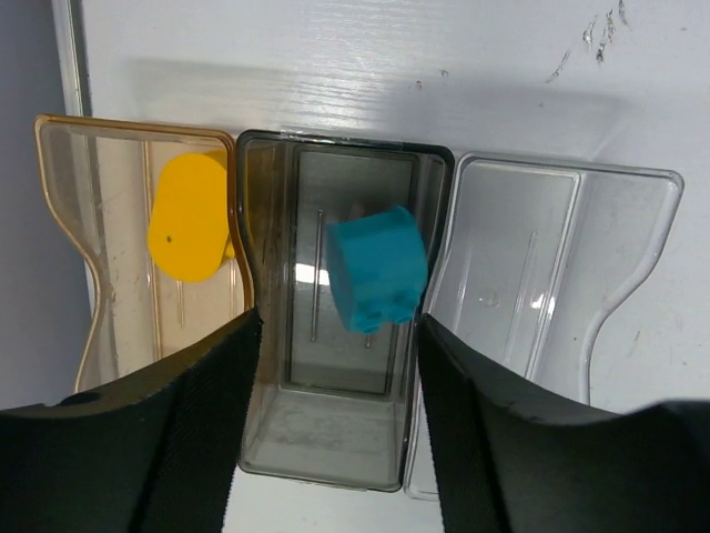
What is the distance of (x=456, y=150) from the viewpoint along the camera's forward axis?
21.5cm

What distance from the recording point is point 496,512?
6.9 centimetres

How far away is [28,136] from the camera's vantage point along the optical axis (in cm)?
23.9

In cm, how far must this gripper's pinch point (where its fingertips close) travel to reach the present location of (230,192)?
6.4

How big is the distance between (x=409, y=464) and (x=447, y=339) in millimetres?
110

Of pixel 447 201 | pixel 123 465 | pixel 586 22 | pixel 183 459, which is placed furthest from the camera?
pixel 586 22

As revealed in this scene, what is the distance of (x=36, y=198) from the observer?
0.249 metres

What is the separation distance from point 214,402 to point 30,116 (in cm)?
23.1

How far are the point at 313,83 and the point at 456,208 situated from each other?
95mm

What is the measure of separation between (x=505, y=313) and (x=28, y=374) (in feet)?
0.941

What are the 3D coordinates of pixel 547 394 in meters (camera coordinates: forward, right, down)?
(0.081, 0.036, 0.023)

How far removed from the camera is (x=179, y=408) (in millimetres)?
82

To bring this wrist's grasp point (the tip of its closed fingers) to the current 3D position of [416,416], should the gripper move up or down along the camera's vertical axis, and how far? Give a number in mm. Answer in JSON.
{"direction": "down", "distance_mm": 49}

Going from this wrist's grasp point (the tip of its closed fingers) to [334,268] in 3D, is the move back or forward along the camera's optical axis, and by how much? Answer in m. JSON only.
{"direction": "forward", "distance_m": 0.046}

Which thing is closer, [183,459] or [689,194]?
[183,459]

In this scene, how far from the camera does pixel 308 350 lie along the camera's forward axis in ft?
0.845

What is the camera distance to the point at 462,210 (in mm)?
225

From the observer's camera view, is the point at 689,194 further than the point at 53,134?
Yes

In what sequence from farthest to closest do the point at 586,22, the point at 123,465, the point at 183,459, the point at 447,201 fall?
the point at 586,22
the point at 447,201
the point at 183,459
the point at 123,465

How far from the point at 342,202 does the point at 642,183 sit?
15.0 cm

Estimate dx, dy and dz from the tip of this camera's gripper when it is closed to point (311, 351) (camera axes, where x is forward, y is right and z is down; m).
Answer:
(0.108, -0.019, 0.031)

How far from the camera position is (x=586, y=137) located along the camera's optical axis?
20.7 cm

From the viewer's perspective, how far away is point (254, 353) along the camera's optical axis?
0.142 metres

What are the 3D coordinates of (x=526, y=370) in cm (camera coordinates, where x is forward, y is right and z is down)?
(25.0, 10.0, 5.8)

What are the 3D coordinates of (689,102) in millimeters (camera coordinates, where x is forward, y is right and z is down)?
(198, 155, -77)

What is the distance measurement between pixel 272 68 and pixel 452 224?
11.9cm

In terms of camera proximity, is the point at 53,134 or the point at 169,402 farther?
the point at 53,134
